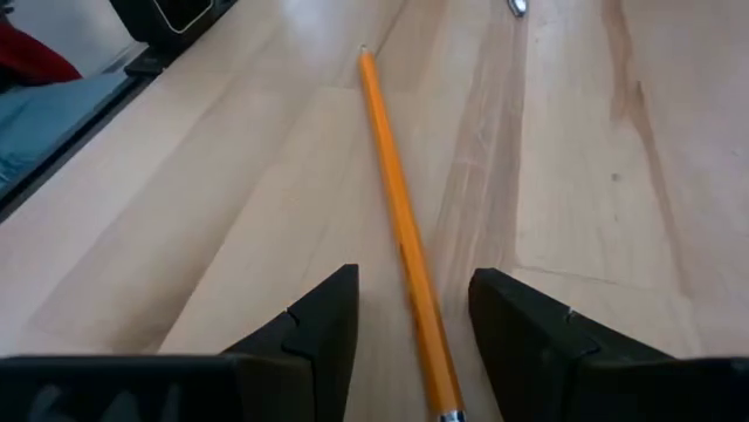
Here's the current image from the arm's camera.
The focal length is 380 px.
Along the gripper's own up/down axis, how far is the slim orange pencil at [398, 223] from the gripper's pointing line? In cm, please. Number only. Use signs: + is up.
0.9
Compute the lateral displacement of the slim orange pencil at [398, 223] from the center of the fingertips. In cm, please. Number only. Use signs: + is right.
-0.4
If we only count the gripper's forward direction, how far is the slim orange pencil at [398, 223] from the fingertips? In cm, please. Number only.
1.9
